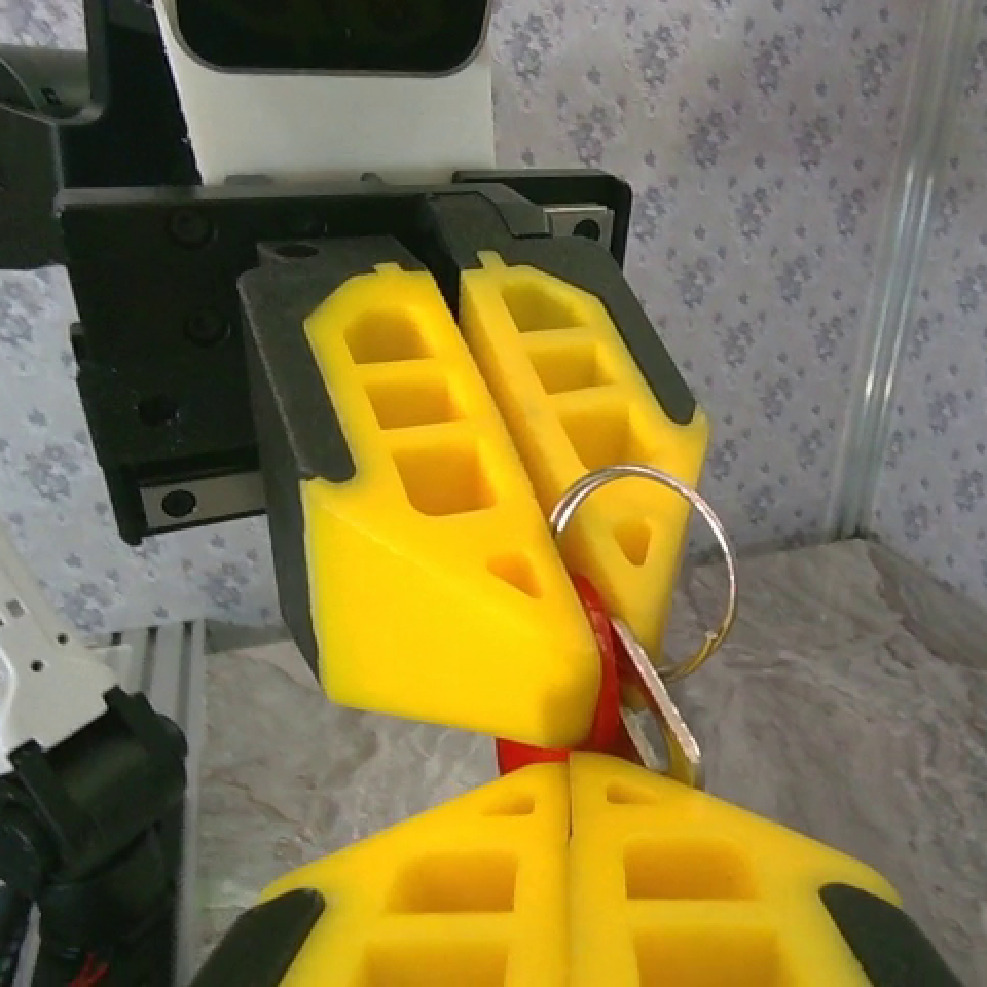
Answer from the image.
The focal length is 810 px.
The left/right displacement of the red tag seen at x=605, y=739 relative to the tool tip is 0.4 centimeters right.
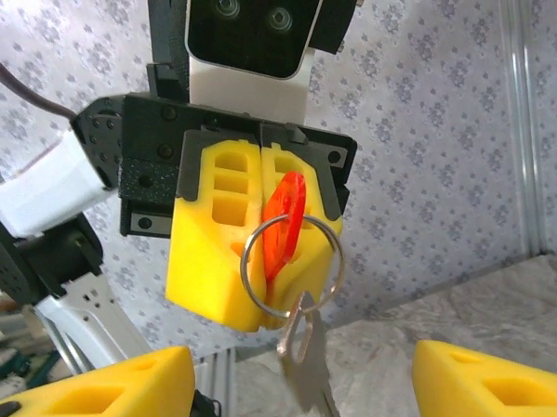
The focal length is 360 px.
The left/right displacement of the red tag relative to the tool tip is 0.3 centimeters left.
